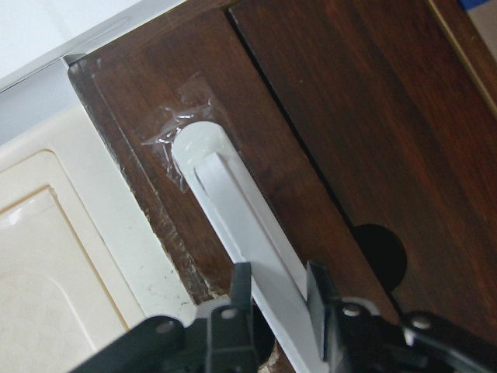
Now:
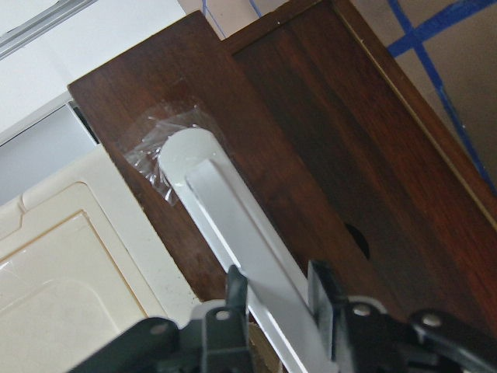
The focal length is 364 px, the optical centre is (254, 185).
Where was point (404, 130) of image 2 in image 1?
[467, 108]
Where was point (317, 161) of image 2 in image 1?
[350, 142]
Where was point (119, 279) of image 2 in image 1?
[92, 274]
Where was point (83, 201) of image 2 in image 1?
[50, 175]
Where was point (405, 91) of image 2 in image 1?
[475, 57]
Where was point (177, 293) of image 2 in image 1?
[162, 296]
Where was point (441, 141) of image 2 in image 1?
out of view
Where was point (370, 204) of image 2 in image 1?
[414, 203]
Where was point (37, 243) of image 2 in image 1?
out of view
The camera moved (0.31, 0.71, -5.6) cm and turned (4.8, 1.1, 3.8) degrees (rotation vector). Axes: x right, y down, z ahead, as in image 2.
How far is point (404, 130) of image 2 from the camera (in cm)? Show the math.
Same point in image 1: (467, 108)
Lens distortion: small
With the camera's turn undone = (467, 108) rotated by (-4.8, -1.1, -3.8) degrees = (450, 127)
Shift in x = 450 - 404 = 46 px
Pixels from centre = 450 - 254 = 196 px
Depth = (focal length * move right - pixels from centre * move ahead) / shift = (364 * 0.31 - 196 * (-5.6)) / 46 = (112.84 - (-1097.6)) / 46 = 1210.44 / 46 = 26.3 cm
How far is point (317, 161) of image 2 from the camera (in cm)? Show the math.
Same point in image 1: (350, 142)
Lens distortion: small
With the camera's turn undone = (350, 142) rotated by (-4.8, -1.1, -3.8) degrees = (340, 167)
Shift in x = 340 - 317 = 23 px
Pixels from centre = 340 - 254 = 86 px
Depth = (focal length * move right - pixels from centre * move ahead) / shift = (364 * 0.31 - 86 * (-5.6)) / 23 = (112.84 - (-481.6)) / 23 = 594.44 / 23 = 25.8 cm
